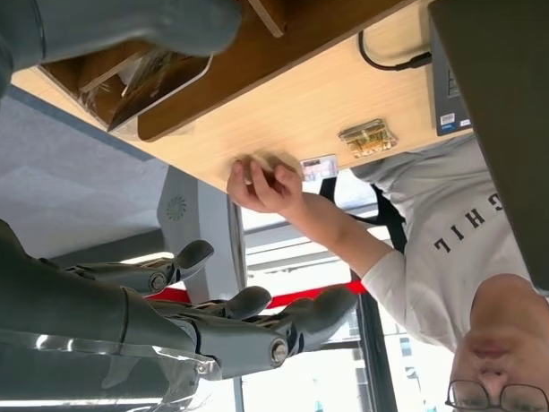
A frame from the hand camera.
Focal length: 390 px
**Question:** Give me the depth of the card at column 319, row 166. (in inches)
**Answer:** 23.7

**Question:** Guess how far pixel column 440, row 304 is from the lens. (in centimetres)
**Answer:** 77.7

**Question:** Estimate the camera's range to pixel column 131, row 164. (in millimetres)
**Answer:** 2097

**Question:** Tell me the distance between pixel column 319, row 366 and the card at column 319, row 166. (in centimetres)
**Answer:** 314.1

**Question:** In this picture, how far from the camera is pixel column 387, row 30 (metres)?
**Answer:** 0.350

